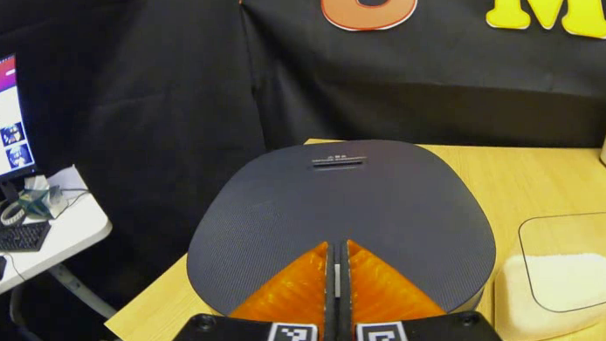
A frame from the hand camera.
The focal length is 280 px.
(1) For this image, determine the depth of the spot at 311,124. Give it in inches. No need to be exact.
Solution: 33 inches
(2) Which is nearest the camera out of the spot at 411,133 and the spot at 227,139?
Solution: the spot at 411,133
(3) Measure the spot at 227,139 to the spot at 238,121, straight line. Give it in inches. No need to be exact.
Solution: 3 inches
